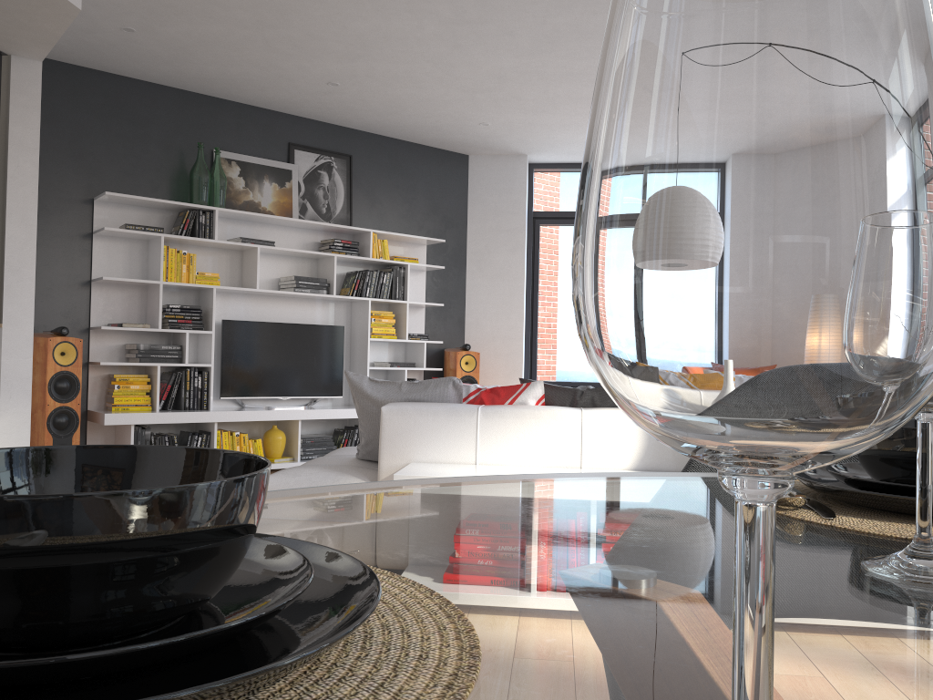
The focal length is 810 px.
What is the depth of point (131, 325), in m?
5.901
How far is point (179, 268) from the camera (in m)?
6.133
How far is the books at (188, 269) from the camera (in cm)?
617.8
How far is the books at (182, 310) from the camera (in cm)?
617.8
